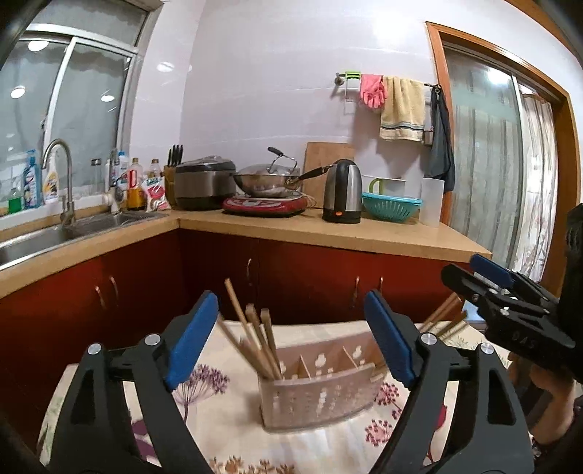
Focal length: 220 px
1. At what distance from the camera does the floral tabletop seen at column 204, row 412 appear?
About 25.4 centimeters from the camera.
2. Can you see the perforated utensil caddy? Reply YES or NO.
YES.
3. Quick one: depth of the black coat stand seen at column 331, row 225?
I don't see any black coat stand in this image.
